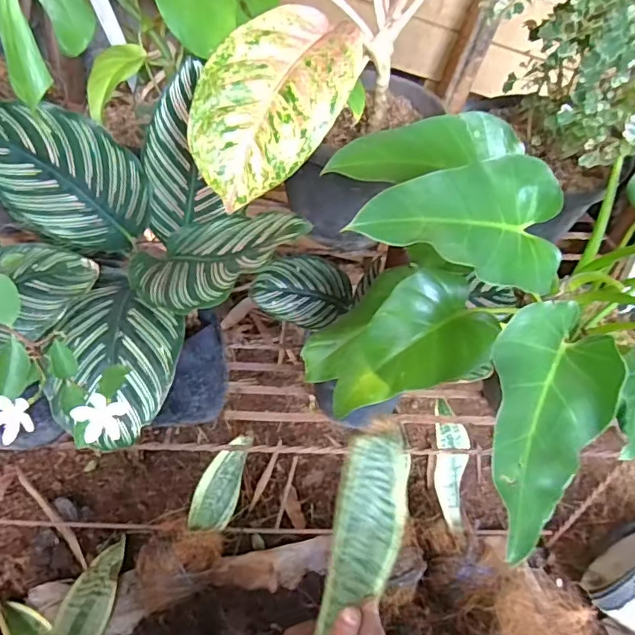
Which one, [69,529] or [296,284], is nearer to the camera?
[296,284]

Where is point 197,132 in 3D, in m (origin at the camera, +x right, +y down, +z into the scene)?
(-0.110, -0.169, 0.471)

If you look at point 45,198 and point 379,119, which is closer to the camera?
point 45,198

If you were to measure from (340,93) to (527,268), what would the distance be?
0.714ft

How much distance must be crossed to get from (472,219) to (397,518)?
10.54 inches

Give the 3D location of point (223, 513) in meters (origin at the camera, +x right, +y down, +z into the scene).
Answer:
(-0.149, 0.306, 0.839)

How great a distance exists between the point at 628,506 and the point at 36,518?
111.3 centimetres

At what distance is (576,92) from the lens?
23.41 inches

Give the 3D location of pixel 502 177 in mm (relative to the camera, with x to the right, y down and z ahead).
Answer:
(149, -115, 442)

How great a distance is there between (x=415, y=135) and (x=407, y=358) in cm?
21.6

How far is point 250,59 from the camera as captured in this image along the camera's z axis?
1.577ft

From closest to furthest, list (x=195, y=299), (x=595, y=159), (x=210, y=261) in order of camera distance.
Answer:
1. (x=195, y=299)
2. (x=210, y=261)
3. (x=595, y=159)

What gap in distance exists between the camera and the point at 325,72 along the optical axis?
46.7 cm

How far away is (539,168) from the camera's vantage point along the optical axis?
0.449m

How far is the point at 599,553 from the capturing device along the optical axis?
99.6cm

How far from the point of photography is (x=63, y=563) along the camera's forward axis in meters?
0.854

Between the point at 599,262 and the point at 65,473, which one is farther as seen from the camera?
the point at 65,473

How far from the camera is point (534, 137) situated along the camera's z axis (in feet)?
2.450

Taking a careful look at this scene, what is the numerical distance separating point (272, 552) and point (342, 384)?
47.3 cm

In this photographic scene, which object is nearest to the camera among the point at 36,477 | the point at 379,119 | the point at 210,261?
the point at 210,261

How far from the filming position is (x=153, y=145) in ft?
1.747

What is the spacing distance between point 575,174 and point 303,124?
1.473 feet

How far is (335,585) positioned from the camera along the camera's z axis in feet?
1.563
